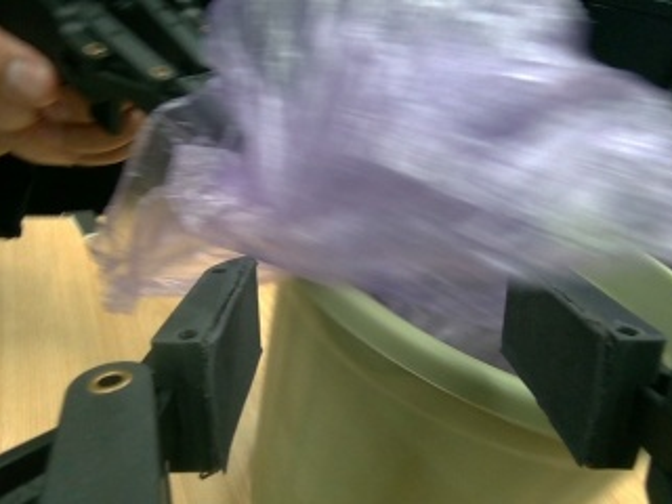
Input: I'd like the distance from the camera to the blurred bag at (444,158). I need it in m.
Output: ~0.093 m
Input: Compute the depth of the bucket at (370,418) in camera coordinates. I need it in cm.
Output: ~15.2 cm
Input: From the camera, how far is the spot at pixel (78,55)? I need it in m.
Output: ~0.162 m
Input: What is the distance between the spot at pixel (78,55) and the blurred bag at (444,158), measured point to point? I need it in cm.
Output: ~14.2 cm
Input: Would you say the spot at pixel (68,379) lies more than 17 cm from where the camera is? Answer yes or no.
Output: yes
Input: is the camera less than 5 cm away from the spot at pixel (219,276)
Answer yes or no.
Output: no
